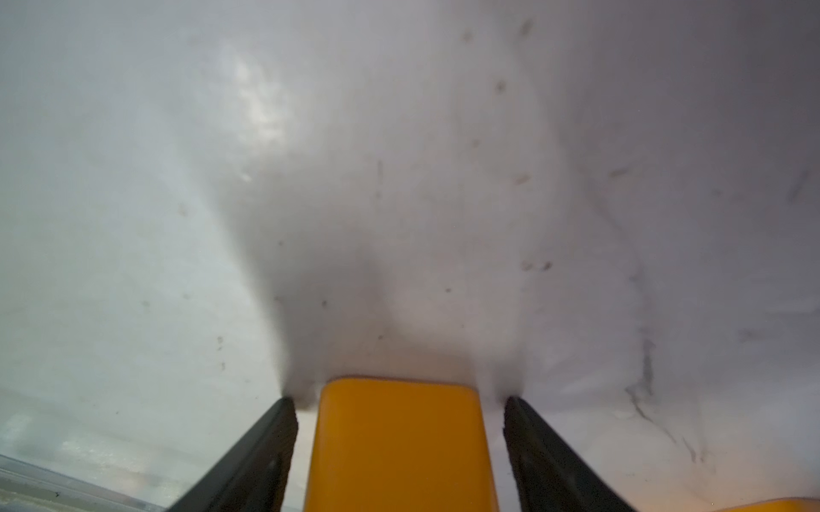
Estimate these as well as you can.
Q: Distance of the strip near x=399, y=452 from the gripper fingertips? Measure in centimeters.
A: My estimate: 2.0cm.
